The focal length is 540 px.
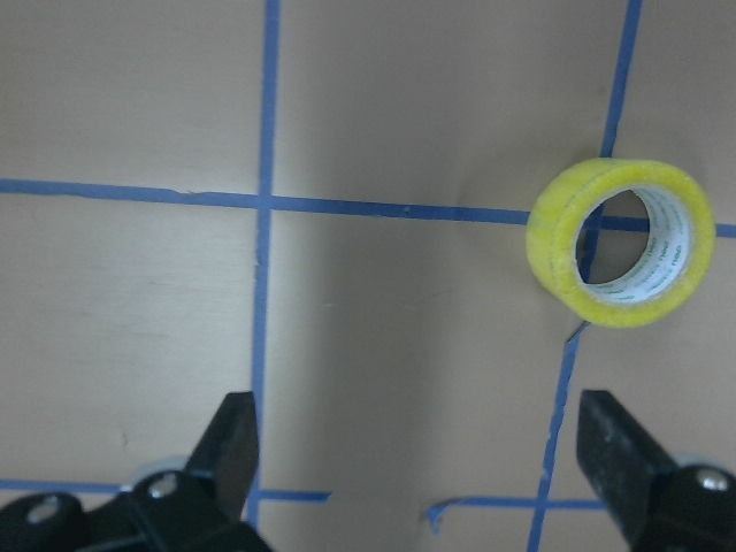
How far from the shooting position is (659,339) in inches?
16.59

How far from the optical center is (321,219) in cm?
38.5

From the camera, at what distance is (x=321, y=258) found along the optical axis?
0.392 metres

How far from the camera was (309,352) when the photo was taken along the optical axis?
0.410 meters

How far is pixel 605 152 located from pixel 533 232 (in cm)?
7.8

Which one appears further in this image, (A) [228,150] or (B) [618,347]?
(B) [618,347]

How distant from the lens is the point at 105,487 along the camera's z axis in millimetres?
431

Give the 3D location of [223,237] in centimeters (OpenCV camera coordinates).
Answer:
(-11.0, -2.6, 38.5)

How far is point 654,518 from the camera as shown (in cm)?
8.1

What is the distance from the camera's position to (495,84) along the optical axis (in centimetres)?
36.7

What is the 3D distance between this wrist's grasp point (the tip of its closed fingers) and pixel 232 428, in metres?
0.057

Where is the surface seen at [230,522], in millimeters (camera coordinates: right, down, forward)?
(-23, 38, 83)

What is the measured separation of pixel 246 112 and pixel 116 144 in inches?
3.61

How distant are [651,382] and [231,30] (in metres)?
0.407

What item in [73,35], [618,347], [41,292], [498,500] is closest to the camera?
[73,35]

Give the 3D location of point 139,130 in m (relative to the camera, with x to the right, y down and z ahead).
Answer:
(-0.161, -0.098, 0.365)

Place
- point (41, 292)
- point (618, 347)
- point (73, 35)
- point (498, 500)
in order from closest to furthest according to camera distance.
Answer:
point (73, 35), point (41, 292), point (618, 347), point (498, 500)

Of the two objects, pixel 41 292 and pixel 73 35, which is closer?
pixel 73 35

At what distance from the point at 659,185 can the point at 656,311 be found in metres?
0.085

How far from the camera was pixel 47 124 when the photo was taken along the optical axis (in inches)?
14.22

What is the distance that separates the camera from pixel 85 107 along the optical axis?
1.180 feet

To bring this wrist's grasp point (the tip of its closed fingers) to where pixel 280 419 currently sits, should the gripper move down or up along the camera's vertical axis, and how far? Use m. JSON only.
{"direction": "down", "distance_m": 0.075}

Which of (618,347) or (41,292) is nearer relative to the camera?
(41,292)

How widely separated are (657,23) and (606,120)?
0.228ft

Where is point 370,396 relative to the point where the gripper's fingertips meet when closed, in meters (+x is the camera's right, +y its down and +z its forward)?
(-0.017, 0.057, 0.262)

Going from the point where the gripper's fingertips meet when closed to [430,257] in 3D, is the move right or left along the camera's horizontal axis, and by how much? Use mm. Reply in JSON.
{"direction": "right", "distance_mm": 28}

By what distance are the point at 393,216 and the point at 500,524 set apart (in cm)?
27.9
